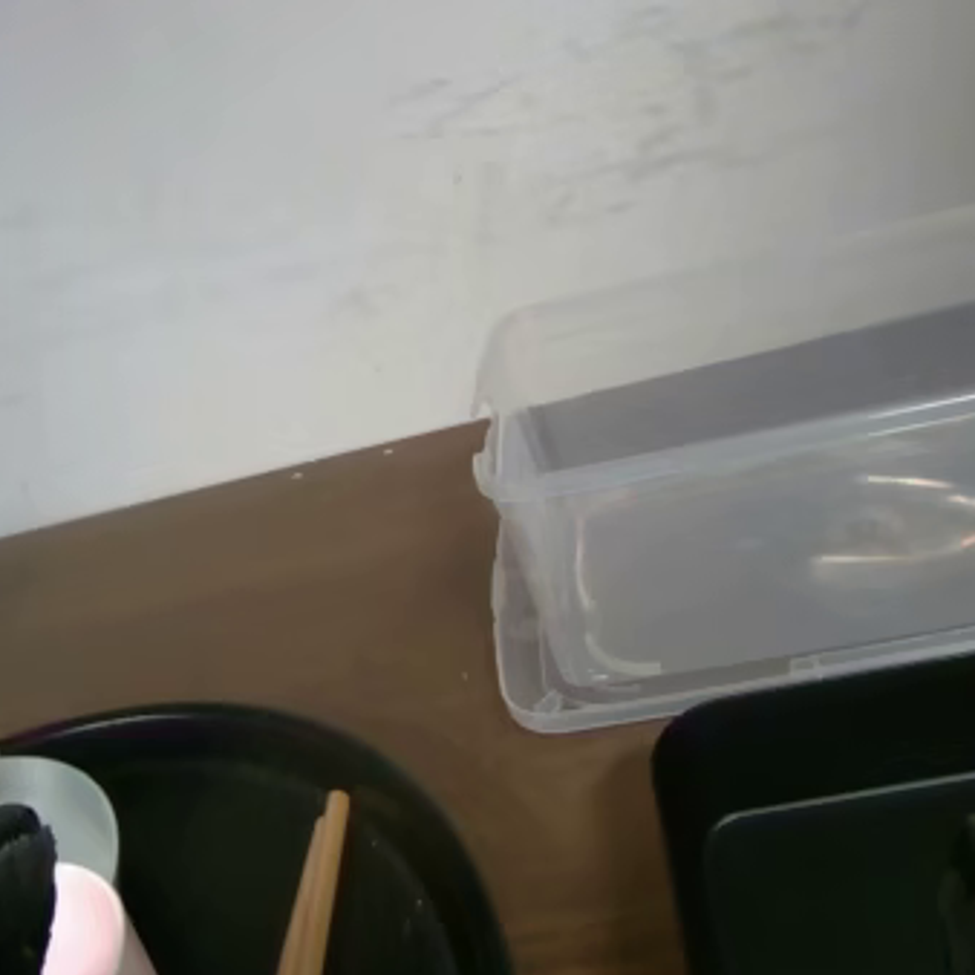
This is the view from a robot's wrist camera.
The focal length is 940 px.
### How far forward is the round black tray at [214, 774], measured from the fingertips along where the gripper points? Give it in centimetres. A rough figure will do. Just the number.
23

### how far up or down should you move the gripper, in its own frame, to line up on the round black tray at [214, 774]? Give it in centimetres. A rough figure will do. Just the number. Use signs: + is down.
18

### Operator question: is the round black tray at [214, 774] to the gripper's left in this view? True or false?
True

